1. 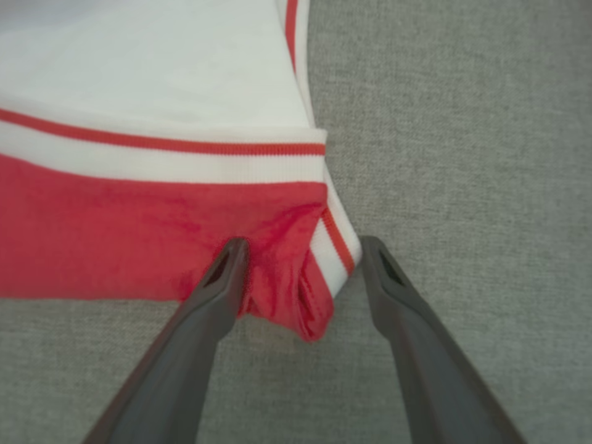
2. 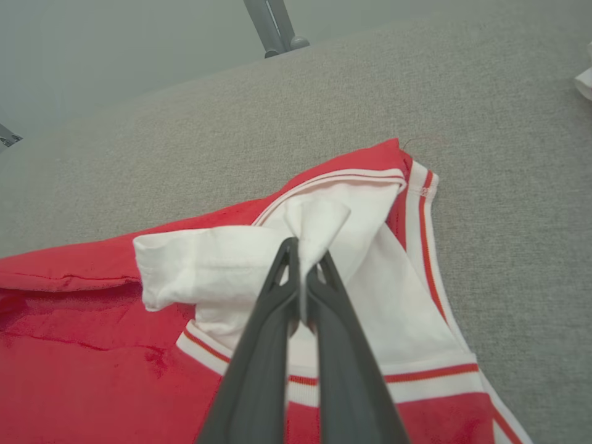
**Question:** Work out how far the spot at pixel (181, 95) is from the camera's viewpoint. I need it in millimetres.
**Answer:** 389 millimeters

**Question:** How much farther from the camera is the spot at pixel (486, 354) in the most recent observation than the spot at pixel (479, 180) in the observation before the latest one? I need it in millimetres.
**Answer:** 39 millimeters

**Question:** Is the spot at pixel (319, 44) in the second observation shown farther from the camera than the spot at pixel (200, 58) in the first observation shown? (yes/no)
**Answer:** Yes

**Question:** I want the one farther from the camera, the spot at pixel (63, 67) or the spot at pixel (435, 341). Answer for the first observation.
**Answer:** The spot at pixel (63, 67)

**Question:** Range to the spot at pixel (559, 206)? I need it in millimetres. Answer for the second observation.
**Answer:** 163 millimeters

